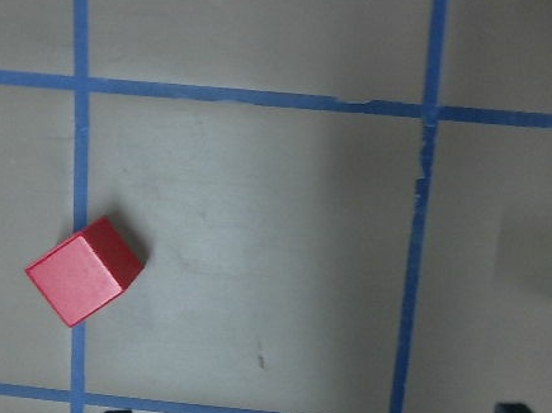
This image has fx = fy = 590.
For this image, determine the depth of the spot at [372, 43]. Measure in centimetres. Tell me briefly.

Along the camera's viewing axis, the spot at [372, 43] is 39.2 cm out.

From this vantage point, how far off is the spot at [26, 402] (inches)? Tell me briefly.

The camera sees the spot at [26, 402] at a depth of 17.7 in.

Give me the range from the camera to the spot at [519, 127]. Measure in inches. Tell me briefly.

Along the camera's viewing axis, the spot at [519, 127] is 15.8 in out.

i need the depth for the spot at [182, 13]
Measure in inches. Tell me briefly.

Measured from the camera, the spot at [182, 13] is 15.4 in away.

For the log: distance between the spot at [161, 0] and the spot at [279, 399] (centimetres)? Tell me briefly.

The Euclidean distance from the spot at [161, 0] to the spot at [279, 399] measures 29.8 cm.

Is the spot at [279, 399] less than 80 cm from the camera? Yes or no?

yes

